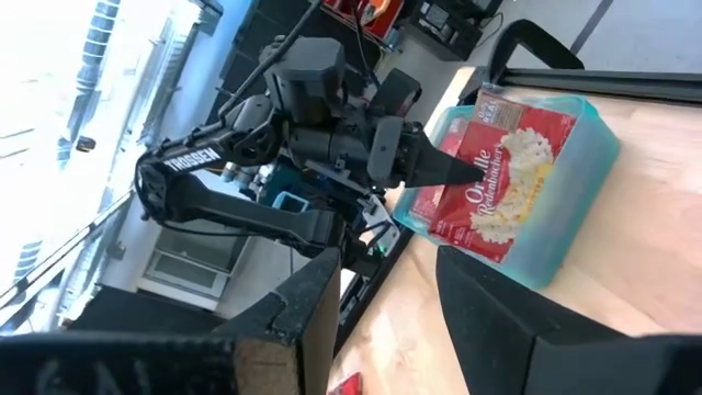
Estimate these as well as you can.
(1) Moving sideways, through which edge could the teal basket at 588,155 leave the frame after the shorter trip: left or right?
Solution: right
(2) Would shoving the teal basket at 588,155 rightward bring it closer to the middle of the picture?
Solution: no
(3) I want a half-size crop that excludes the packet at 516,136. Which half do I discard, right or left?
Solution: right
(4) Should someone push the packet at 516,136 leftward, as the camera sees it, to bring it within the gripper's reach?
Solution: yes
